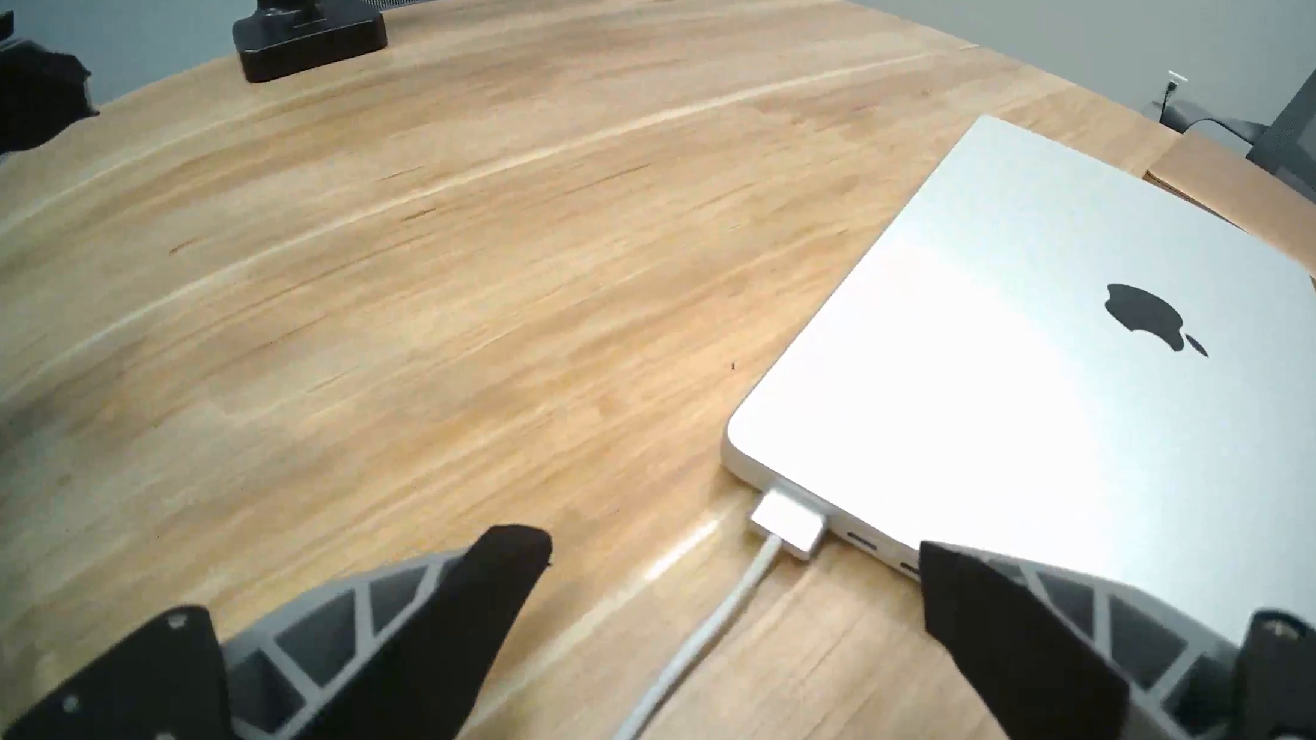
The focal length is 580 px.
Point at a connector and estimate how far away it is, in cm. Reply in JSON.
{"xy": [783, 517], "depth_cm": 14.6}
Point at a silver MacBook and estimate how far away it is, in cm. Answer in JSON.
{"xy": [1060, 368], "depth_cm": 19.1}
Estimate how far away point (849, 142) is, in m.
0.33
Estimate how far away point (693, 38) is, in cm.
42.8
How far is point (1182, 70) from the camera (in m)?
1.63
